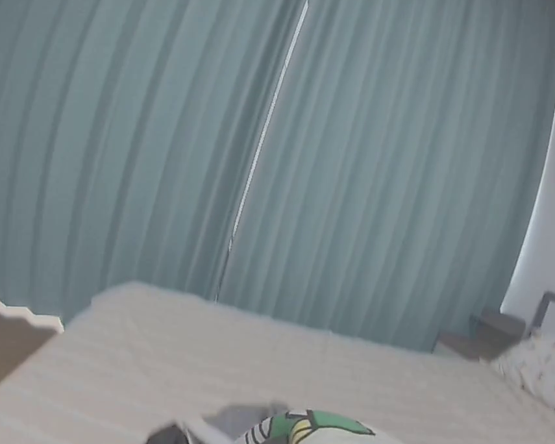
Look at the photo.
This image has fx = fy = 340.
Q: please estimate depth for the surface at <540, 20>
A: Roughly 1.69 m
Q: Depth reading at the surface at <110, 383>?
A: Roughly 0.56 m
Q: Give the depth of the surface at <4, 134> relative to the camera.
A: Roughly 1.33 m
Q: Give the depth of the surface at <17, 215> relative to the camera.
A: Roughly 1.37 m
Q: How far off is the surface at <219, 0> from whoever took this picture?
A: Roughly 1.42 m
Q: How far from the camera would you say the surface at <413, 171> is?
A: Roughly 1.63 m
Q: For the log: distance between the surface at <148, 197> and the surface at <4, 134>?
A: Roughly 0.80 m
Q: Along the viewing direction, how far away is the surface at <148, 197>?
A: Roughly 1.45 m
